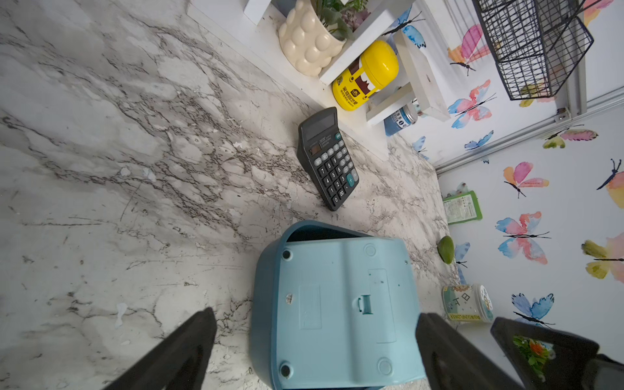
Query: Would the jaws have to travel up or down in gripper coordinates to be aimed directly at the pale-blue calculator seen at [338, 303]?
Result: Down
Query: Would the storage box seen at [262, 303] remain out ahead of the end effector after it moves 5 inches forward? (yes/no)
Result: No
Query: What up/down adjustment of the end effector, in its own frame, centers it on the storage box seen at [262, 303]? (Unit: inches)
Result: Down by 3.6 inches
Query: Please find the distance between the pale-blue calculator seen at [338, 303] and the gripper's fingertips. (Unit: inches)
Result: About 4.2 inches
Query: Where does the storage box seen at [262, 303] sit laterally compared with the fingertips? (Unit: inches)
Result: Left by 2.0 inches
